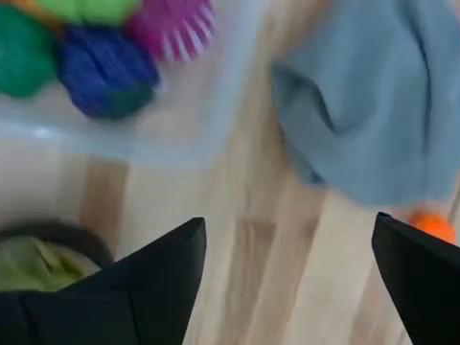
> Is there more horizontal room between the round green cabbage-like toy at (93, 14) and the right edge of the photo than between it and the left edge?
yes
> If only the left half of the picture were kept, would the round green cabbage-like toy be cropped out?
no
